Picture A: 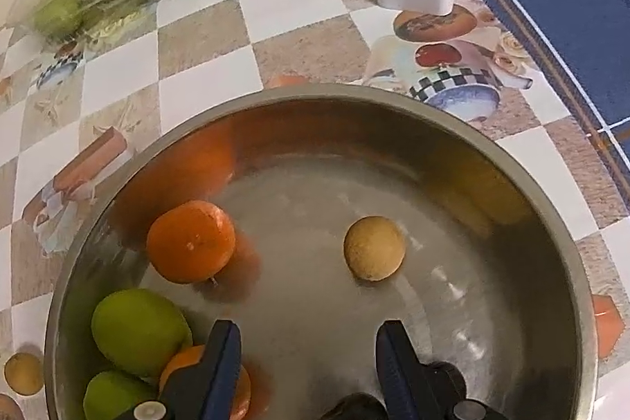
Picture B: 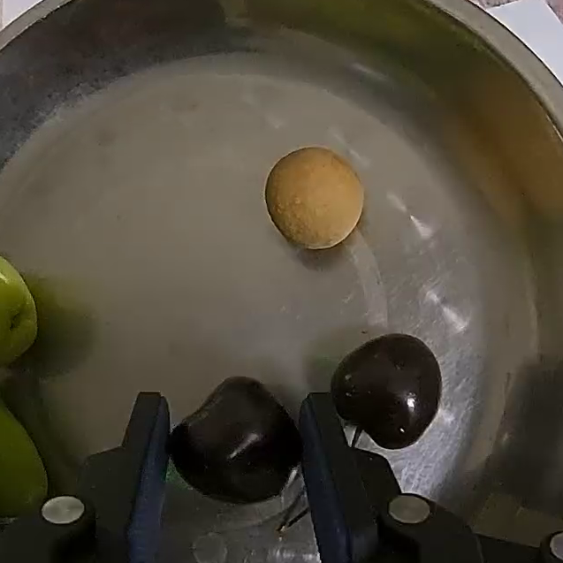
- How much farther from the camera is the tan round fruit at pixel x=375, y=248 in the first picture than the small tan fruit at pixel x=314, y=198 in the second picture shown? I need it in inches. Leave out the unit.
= 1.4
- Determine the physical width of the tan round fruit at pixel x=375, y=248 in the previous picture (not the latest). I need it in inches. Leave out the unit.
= 1.0
